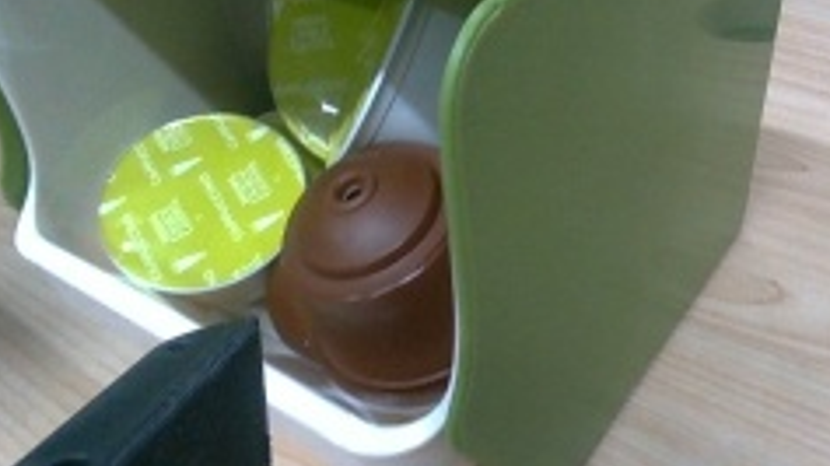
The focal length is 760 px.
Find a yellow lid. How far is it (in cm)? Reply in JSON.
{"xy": [201, 194], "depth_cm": 19.2}
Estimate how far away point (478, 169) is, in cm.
10.0
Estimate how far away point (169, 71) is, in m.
0.198
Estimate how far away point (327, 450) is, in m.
0.135
